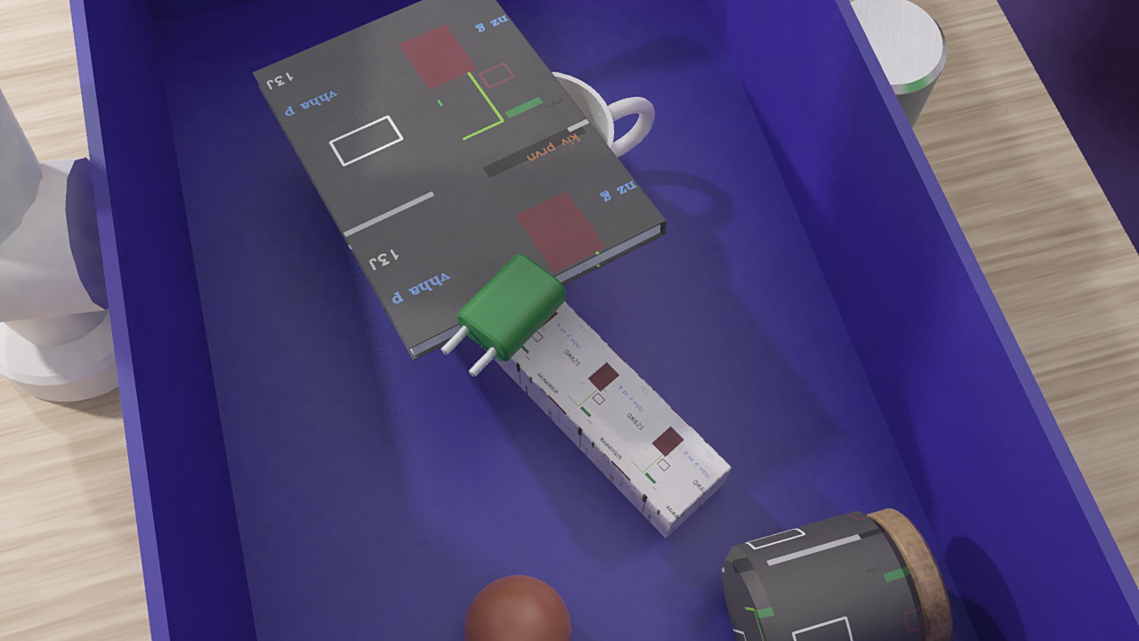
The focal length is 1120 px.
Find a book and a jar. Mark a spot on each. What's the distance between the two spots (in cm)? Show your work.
Book: at (452, 160), depth: about 63.6 cm
Jar: at (838, 583), depth: about 55.0 cm
Gap in the image plane: about 29.7 cm
Depth gap = 63.6 - 55.0 = 8.6 cm
Total distance = sqrt(gap in the image plane^2 + depth gap^2) = sqrt(29.7^2 + 8.6^2) = 30.9 cm
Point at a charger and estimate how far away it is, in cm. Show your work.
Location: (508, 311)
Edge pixels: (477, 293), (526, 341)
Size in pixels = sqrt((526 - 477)^2 + (341 - 293)^2) = 69 px
True size: about 3.5 cm
Depth = focal length * true size / size in pixels = 1120 * 3.5 / 69 = 56.8 cm
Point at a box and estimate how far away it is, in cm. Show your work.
Location: (617, 420)
Edge pixels: (580, 448), (647, 384)
Size in pixels = sqrt((647 - 580)^2 + (448 - 384)^2) = 93 px
True size: about 5.4 cm
Depth = focal length * true size / size in pixels = 1120 * 5.4 / 93 = 65.0 cm
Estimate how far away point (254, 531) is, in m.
0.644
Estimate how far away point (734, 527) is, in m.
0.649
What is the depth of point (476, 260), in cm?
59.9
